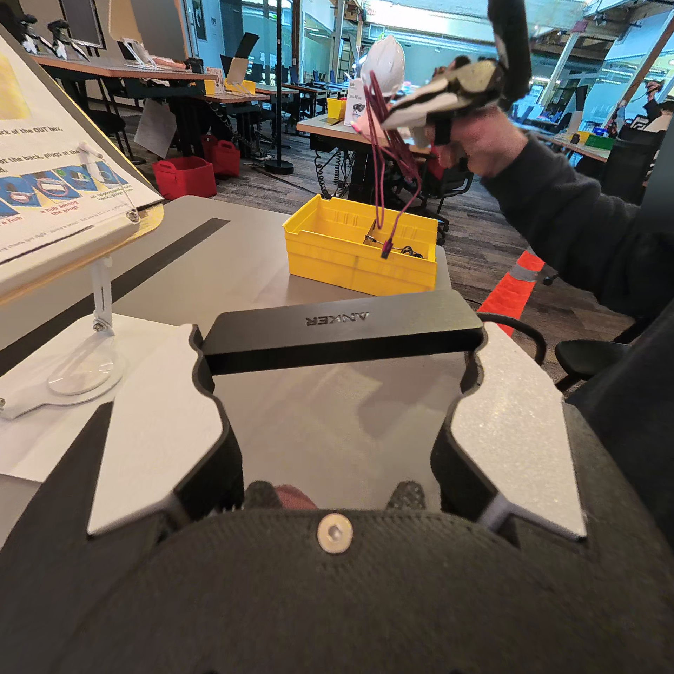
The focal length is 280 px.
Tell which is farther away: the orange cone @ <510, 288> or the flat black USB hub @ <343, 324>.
orange cone
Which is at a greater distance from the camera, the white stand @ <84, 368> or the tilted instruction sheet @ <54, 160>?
white stand
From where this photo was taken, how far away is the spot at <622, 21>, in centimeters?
489.7
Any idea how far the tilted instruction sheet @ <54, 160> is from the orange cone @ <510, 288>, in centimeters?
154.8
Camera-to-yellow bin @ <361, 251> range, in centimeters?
49.5
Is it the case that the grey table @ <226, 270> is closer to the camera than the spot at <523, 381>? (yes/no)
No.
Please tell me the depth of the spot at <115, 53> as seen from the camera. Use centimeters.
457.9
